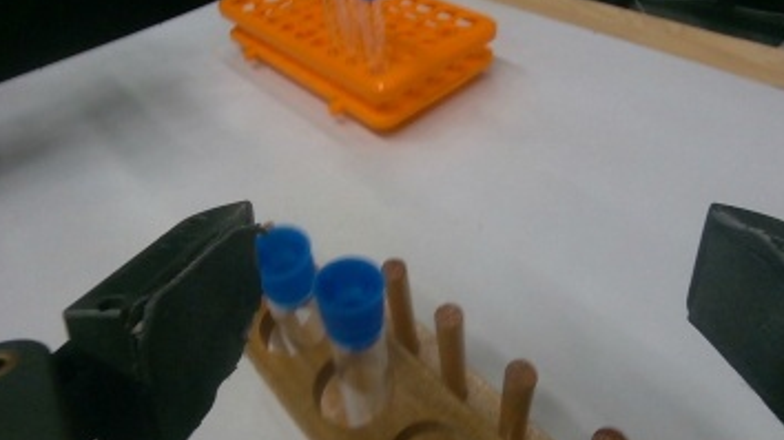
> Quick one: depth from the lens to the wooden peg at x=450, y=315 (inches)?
approx. 6.3 in
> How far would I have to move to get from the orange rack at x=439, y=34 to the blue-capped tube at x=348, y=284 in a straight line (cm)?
approx. 29.3 cm
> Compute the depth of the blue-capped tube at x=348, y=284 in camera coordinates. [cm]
approx. 10.9 cm
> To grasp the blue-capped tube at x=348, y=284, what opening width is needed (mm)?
approx. 13 mm
